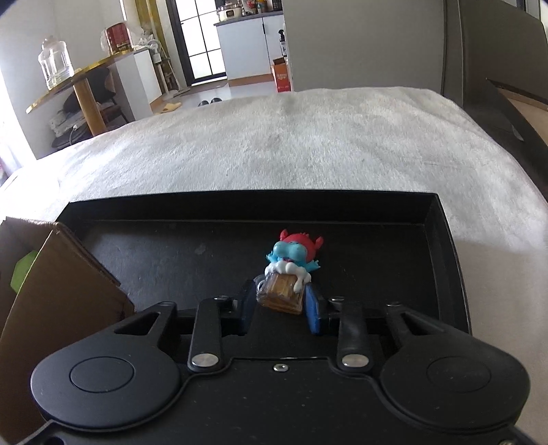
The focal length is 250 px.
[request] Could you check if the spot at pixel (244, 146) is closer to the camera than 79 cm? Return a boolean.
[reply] True
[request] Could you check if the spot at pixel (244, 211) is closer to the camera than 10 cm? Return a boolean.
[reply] False
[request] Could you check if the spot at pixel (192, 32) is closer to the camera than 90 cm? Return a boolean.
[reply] False
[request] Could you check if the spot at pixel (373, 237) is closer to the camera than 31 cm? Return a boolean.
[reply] True
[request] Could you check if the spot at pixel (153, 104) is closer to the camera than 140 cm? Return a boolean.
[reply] False
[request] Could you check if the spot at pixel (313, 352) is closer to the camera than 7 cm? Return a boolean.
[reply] False
